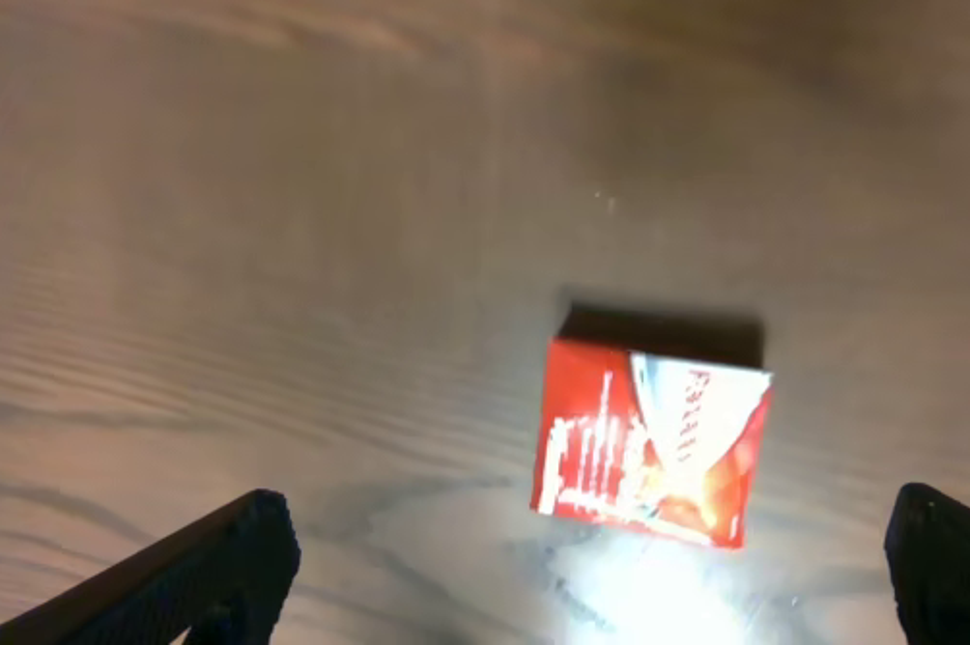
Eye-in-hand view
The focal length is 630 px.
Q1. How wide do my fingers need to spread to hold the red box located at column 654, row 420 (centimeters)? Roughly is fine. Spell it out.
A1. eight centimetres

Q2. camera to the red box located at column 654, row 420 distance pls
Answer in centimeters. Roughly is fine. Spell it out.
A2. twenty-four centimetres

